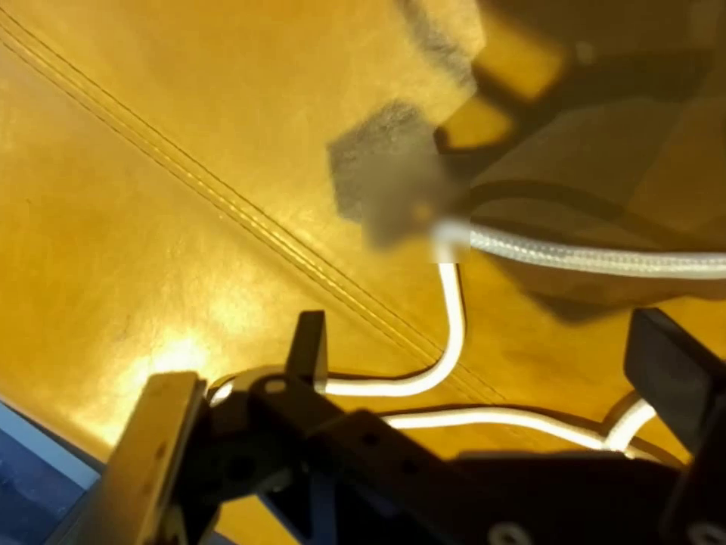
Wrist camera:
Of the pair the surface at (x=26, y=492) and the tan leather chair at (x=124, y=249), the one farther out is the surface at (x=26, y=492).
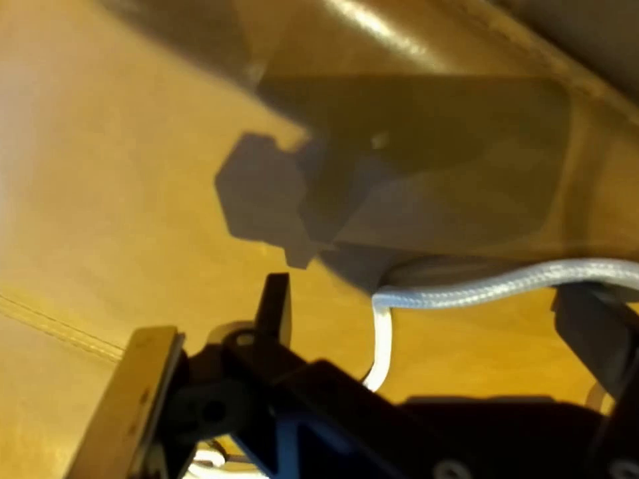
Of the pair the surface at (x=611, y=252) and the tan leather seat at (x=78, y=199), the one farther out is the tan leather seat at (x=78, y=199).
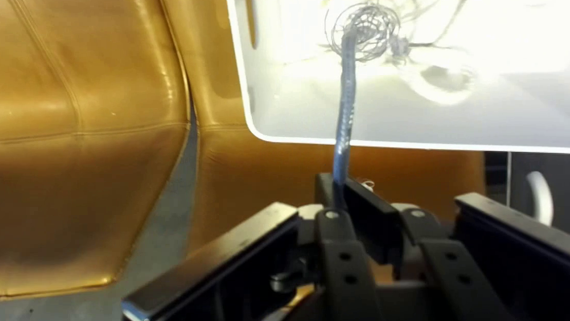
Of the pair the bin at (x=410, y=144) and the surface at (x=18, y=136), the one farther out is the surface at (x=18, y=136).
